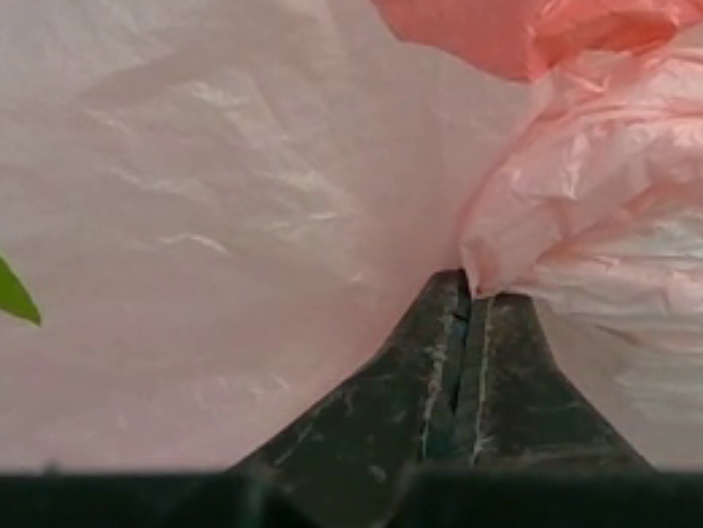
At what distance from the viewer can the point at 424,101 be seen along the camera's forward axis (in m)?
0.149

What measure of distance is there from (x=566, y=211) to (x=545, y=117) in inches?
0.59

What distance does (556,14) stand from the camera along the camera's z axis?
0.137m

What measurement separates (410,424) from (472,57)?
6.6cm

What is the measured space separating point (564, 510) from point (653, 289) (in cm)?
10.2

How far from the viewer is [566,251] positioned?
13.4 cm

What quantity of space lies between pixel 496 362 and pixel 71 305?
0.341 feet

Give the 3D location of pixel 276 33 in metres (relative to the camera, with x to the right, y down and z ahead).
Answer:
(-0.011, -0.035, 0.163)

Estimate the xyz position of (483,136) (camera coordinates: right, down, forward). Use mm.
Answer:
(18, -17, 143)

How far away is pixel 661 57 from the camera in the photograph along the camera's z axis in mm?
137

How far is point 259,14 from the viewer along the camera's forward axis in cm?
16.4

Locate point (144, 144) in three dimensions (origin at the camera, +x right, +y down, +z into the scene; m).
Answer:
(-0.033, -0.020, 0.178)

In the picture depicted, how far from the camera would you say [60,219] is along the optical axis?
187 mm

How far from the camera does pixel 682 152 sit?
0.418 feet

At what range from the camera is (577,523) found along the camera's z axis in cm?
3.4

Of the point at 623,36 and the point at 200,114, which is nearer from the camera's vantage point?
the point at 623,36

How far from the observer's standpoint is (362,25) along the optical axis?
15.4 cm

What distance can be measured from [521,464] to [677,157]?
59 millimetres

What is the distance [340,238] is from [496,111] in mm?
35
